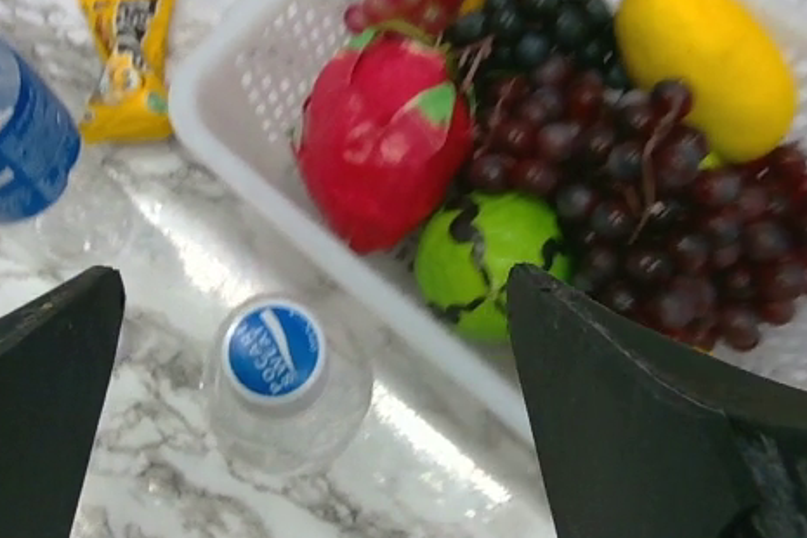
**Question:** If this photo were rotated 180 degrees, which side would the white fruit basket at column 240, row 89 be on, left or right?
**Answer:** right

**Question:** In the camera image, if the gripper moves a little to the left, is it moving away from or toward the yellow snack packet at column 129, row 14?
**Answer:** toward

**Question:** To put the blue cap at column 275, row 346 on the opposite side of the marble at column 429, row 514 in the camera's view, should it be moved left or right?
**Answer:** right

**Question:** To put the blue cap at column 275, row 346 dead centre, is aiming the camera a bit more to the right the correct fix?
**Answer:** no

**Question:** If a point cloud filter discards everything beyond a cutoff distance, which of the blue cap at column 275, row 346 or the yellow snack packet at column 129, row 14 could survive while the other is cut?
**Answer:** the blue cap

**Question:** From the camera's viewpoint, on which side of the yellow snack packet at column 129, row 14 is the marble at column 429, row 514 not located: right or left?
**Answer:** left

